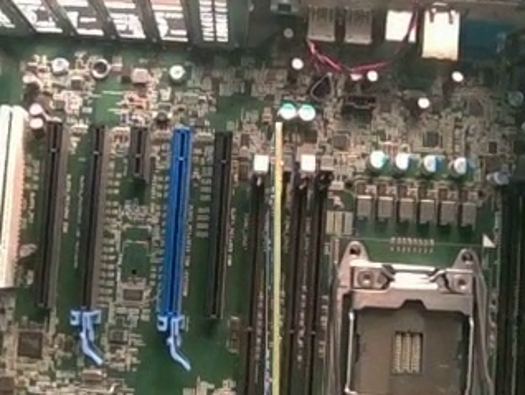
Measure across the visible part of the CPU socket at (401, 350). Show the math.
Actual size ~ 7.7 cm
Endpoints: (333, 347), (488, 356)
Size in pixels = sqrt((488 - 333)**2 + (356 - 347)**2) = 155 px
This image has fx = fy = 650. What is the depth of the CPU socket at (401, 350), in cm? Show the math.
Distance = focal length * actual size / size in pixels = 650 * 7.7 / 155 = 32.3 cm
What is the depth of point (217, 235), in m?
0.320
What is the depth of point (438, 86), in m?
0.330
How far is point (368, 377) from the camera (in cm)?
31.8
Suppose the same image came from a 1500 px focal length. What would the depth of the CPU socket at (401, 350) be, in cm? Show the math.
Distance = focal length * actual size / size in pixels = 1500 * 7.7 / 155 = 74.5 cm
